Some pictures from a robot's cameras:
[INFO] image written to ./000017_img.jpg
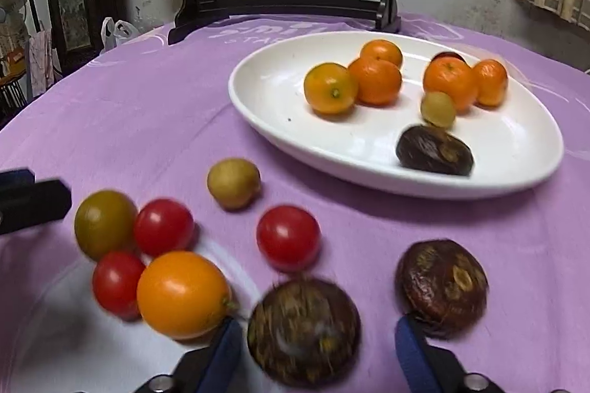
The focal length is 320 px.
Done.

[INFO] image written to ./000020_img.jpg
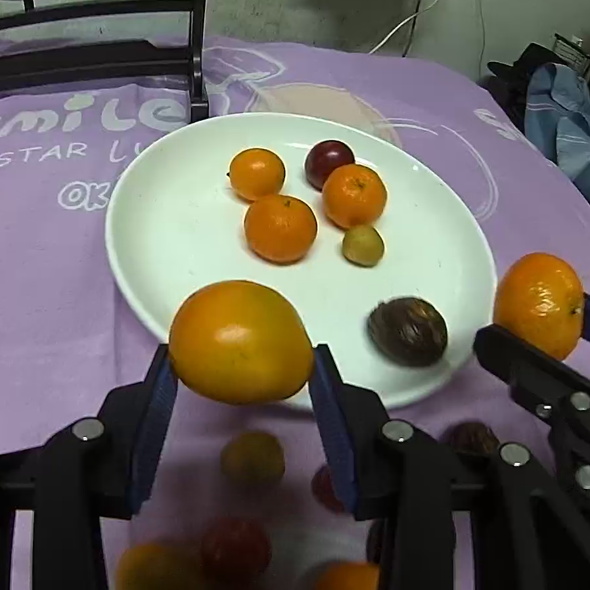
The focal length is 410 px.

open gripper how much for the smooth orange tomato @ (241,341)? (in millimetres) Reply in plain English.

Best guess: 39mm.

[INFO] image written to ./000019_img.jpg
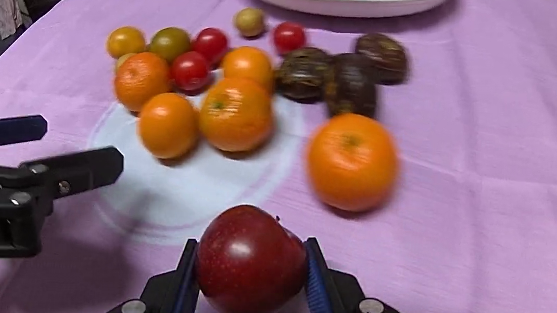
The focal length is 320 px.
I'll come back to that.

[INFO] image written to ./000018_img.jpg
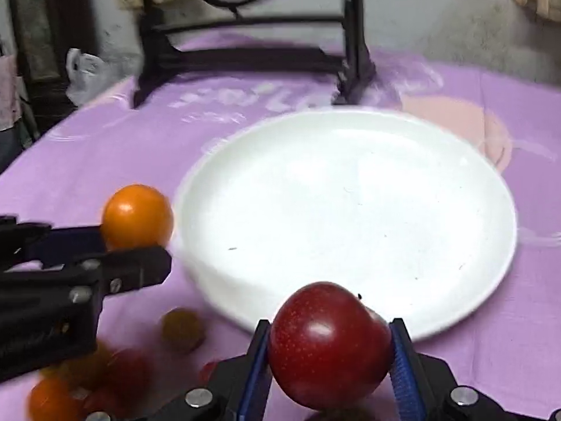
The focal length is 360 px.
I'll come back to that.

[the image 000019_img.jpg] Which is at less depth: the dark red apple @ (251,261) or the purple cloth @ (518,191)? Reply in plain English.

The dark red apple.

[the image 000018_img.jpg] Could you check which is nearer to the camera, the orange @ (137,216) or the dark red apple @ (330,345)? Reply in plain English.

the dark red apple

